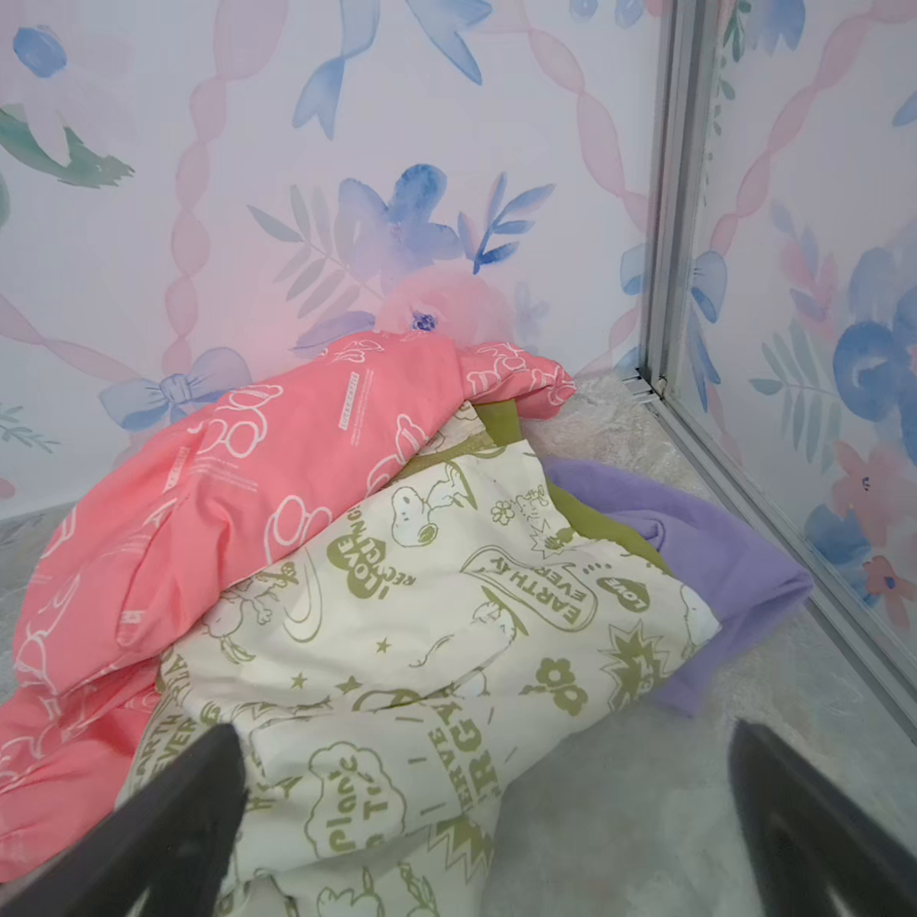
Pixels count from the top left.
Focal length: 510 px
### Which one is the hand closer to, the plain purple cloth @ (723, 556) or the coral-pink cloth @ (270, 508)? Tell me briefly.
The coral-pink cloth is closer.

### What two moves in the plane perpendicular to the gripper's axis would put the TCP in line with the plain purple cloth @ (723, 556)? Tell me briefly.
It's 6.3 inches to the right and 4.8 inches down.

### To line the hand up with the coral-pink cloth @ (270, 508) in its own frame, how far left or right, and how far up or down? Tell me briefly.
Go 4.6 inches to the left and 2.4 inches down.

